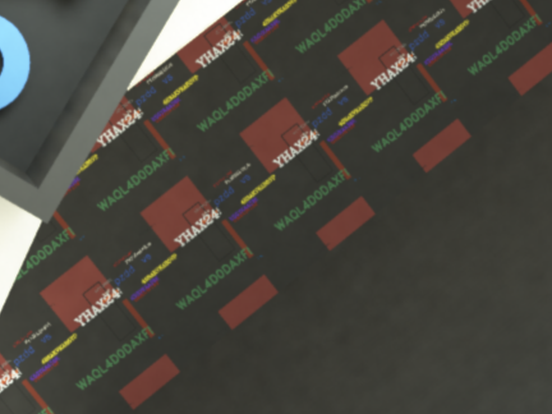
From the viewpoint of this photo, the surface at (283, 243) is 2.08 meters away.
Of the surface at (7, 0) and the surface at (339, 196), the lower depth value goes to the surface at (7, 0).
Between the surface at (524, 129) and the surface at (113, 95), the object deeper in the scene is the surface at (524, 129).
